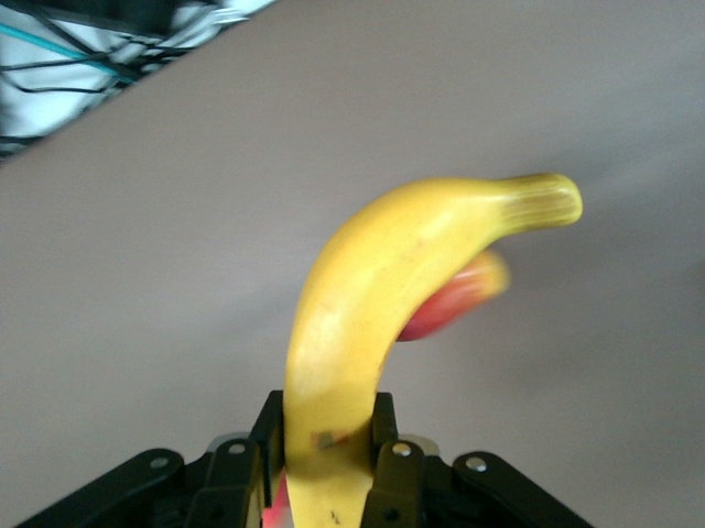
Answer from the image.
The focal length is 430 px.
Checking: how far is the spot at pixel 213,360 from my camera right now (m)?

0.418 m

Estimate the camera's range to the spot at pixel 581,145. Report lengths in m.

0.341 m

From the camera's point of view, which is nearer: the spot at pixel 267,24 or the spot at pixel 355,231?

the spot at pixel 355,231

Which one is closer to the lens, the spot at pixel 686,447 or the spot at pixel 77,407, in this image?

the spot at pixel 686,447

